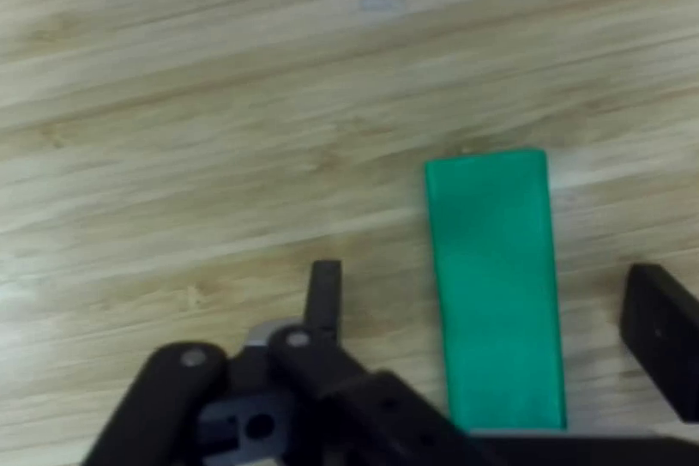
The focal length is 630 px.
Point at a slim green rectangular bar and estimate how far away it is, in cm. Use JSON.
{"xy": [497, 293], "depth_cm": 14.9}
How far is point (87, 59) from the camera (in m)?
0.166
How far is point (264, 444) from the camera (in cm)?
11.7
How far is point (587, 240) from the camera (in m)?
0.166
